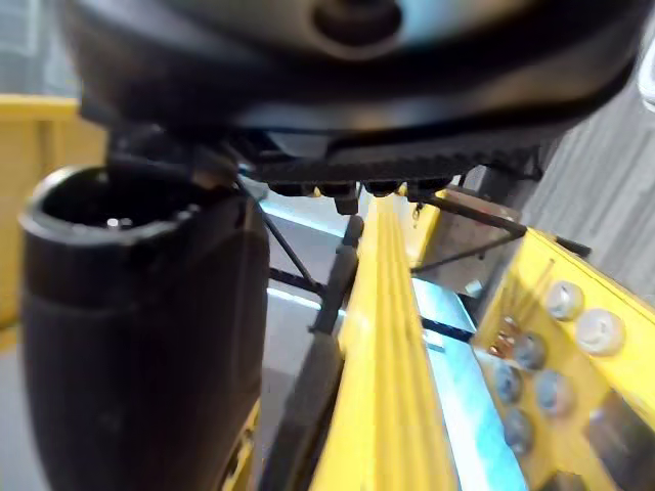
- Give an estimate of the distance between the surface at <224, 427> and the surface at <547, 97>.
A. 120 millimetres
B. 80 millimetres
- B.
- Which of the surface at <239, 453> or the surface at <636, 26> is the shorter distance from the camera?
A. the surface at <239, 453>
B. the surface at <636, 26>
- B.
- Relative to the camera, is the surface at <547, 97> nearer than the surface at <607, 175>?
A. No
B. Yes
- B.
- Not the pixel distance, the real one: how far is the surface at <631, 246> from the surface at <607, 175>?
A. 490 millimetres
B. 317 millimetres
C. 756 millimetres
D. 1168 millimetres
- B.
